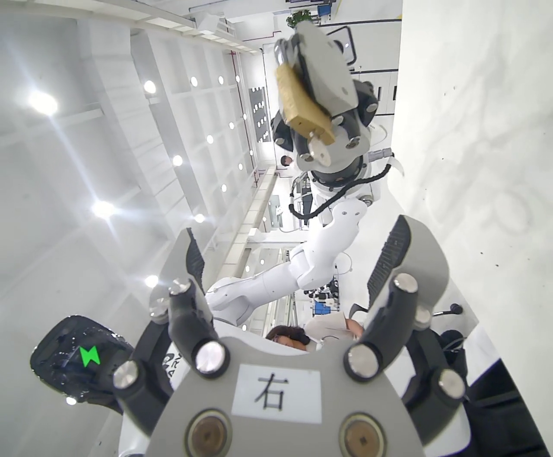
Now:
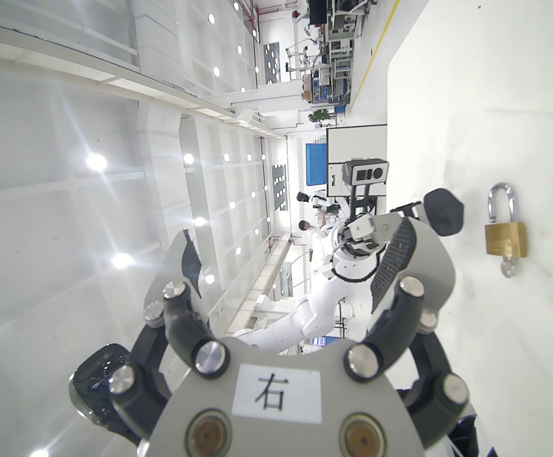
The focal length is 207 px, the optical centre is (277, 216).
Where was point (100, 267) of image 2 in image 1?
[83, 219]
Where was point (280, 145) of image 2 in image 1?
[256, 61]
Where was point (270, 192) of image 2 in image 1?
[250, 121]
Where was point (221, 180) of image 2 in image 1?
[193, 110]
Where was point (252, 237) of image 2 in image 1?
[237, 173]
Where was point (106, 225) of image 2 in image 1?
[74, 177]
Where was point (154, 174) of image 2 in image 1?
[111, 110]
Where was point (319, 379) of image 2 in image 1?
on the gripper
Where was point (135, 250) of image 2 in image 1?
[114, 198]
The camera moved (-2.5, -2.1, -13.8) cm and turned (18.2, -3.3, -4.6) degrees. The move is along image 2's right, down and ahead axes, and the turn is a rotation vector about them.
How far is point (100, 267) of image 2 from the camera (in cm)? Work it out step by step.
Match in image 1: (83, 219)
Lens distortion: too large to triangulate
Depth by eye ≈ 291.2 cm
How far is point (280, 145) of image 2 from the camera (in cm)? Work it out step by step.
Match in image 1: (256, 61)
Lens distortion: small
Without the rotation = (256, 61) rotated by (-18.2, 3.3, 4.6) degrees = (279, 146)
Shift in x = 279 - 280 = -1 px, too small to triangulate
Depth by eye ≈ 720.3 cm
